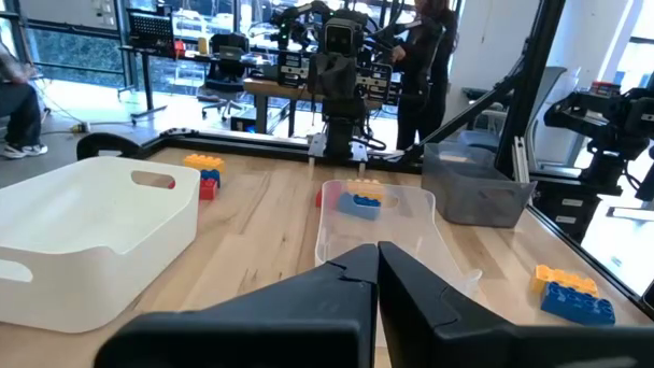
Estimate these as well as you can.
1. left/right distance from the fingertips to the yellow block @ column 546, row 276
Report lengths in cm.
23.2 cm right
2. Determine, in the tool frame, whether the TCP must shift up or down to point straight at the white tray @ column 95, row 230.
down
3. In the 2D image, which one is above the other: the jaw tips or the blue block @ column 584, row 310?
the jaw tips
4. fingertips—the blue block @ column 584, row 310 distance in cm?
36.0 cm
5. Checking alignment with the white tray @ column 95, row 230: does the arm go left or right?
left
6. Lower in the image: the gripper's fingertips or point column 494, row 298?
point column 494, row 298
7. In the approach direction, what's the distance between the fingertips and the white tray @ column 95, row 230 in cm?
26.7 cm
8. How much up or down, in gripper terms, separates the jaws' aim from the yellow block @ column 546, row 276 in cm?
17.4 cm down
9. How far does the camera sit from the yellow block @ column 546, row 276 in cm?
41.3 cm
